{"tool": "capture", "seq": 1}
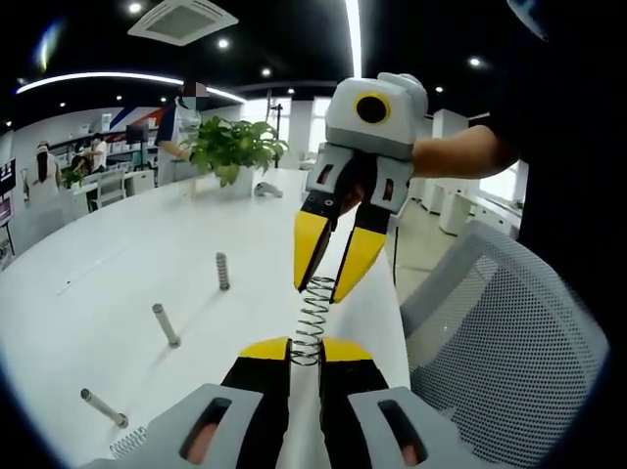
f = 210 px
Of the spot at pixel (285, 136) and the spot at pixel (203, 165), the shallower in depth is the spot at pixel (203, 165).
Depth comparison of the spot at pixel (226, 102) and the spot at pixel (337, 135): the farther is the spot at pixel (226, 102).
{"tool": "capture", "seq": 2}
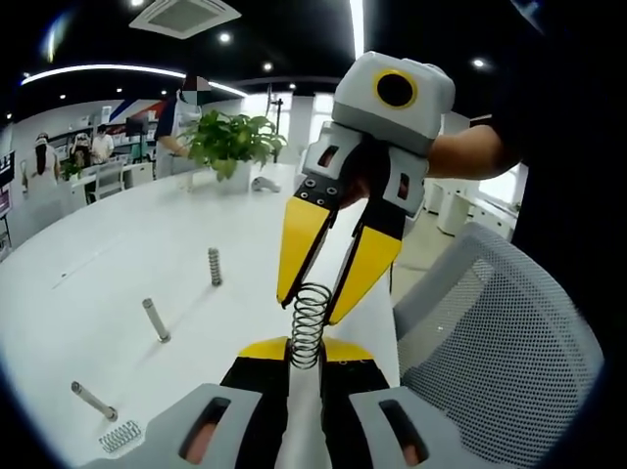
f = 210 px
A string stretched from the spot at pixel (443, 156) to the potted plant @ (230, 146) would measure 66.0 cm.
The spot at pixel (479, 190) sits 331.8 cm from the camera.
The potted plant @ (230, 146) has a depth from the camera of 63.4 cm.
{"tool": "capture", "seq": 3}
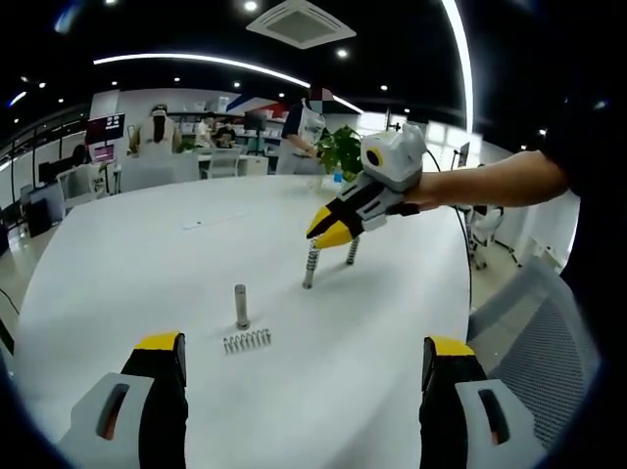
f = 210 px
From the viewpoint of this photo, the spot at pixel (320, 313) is 26.0 cm away.
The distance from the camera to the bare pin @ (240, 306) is 20.2 cm.
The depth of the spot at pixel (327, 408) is 14.1 cm.
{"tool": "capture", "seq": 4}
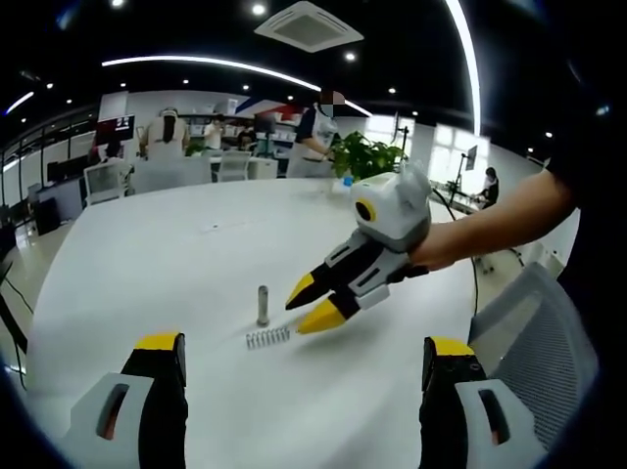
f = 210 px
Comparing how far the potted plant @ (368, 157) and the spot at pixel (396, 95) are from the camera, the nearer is the potted plant @ (368, 157).
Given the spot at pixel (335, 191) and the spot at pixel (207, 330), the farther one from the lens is the spot at pixel (335, 191).
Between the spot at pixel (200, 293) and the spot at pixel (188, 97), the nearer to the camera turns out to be the spot at pixel (200, 293).
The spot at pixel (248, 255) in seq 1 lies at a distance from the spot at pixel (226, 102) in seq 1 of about 599.3 cm.
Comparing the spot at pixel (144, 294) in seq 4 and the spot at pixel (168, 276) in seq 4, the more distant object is the spot at pixel (168, 276) in seq 4.
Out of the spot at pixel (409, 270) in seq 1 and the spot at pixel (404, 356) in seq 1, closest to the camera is the spot at pixel (404, 356) in seq 1.
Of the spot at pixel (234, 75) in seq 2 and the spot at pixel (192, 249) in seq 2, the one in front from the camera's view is the spot at pixel (192, 249) in seq 2.
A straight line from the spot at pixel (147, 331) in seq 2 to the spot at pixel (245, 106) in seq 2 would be 587.0 cm long.
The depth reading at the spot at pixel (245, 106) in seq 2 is 445.1 cm.
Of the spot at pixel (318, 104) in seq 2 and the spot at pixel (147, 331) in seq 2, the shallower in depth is the spot at pixel (147, 331) in seq 2.
